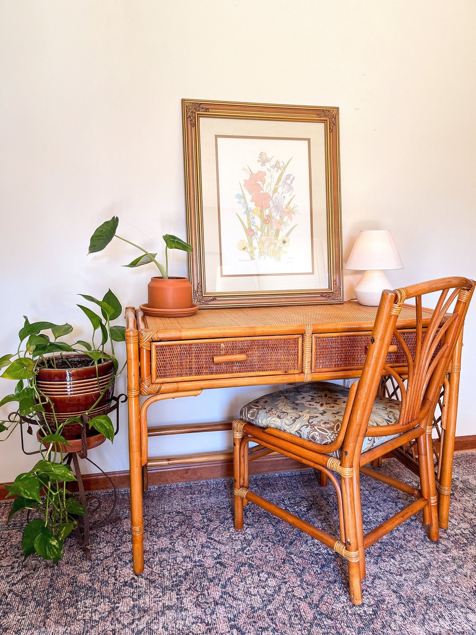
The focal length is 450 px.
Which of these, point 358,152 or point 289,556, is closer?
point 289,556

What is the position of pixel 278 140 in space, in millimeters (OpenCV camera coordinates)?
(176, -771, 1978)

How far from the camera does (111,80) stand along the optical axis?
5.99 ft

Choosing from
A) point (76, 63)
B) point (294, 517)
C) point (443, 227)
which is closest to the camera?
point (294, 517)

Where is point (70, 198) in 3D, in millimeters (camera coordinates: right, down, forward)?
(-680, -483, 1843)

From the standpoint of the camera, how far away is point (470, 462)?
2.27 meters

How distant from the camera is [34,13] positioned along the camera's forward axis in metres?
1.74

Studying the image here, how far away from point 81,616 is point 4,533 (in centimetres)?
59

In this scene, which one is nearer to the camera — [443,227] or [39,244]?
[39,244]

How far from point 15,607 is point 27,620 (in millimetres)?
74

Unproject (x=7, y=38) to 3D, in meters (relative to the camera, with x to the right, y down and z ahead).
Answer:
(-0.88, -1.06, 1.73)

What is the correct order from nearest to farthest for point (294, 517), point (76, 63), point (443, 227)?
point (294, 517)
point (76, 63)
point (443, 227)

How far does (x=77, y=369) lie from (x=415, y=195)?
1.70 m

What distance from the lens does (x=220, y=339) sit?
1.48 m

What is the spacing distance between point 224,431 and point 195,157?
1.24 meters

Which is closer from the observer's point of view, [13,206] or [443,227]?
[13,206]

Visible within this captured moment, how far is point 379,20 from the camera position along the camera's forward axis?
79.5 inches

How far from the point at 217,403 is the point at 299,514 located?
0.59 m

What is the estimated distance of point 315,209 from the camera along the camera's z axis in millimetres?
2016

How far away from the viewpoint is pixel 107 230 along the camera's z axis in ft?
5.14

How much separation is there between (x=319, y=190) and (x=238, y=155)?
39cm

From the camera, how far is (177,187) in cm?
192

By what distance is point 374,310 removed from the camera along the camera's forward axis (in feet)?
6.06
